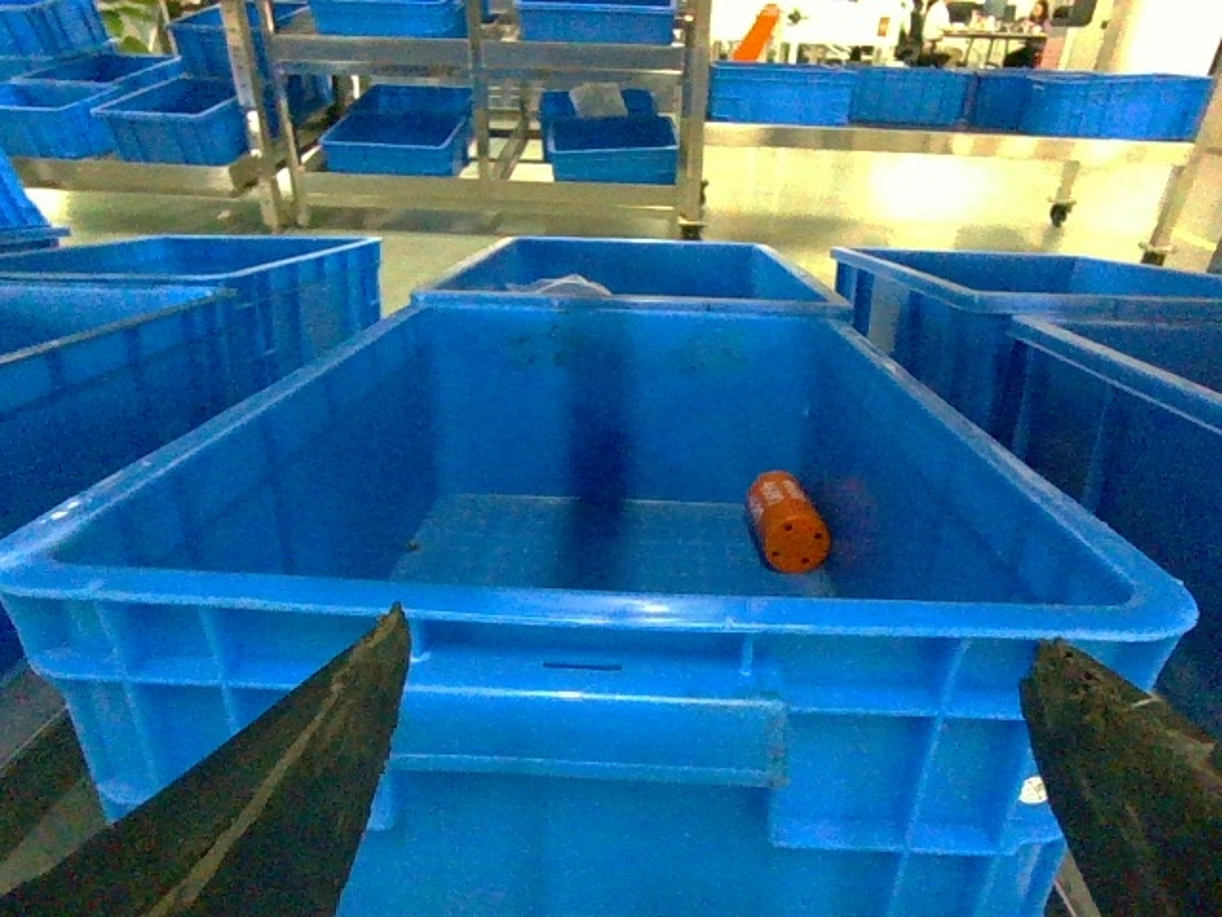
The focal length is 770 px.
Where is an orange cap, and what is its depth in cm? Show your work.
Position in the image: (795, 539)
Edges: (758, 536), (813, 509)
Size in the image = sqrt((813 - 758)^2 + (536 - 509)^2) = 61 px
Real size ≈ 4.1 cm
Depth = focal length * real size / size in the image = 770 * 4.1 / 61 = 51.8 cm
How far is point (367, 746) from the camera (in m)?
0.091
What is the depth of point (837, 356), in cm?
52.9
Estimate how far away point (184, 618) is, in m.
0.196
